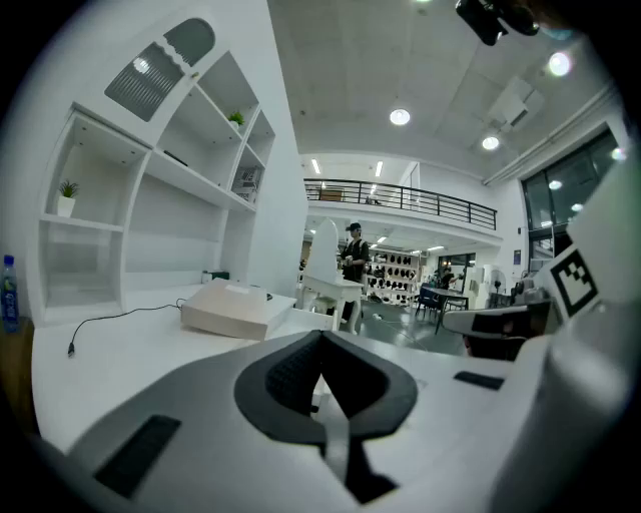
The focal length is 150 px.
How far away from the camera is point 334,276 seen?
1.861 meters

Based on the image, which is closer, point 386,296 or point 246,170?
point 246,170

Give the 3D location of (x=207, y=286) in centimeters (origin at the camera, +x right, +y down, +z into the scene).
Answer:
(-41.9, 11.2, 48.7)

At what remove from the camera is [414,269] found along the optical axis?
4.486m

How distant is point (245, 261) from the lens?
0.930 metres

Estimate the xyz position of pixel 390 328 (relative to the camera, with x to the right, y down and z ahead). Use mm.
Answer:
(1255, 1282, 2404)

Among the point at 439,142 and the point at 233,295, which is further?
the point at 439,142

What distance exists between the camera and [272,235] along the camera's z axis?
1346 millimetres

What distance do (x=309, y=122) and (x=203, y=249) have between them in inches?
217.98

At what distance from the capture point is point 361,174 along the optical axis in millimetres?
5042

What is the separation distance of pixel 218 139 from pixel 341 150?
15.836 feet

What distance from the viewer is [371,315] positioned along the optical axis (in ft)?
10.066

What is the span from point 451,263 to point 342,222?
14.665 feet

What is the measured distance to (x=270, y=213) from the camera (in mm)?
1176

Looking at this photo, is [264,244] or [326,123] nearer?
[264,244]

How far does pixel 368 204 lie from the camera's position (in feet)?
13.886

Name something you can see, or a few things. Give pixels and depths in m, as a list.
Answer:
- box (235, 306): 0.418 m

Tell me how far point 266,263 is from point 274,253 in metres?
0.223
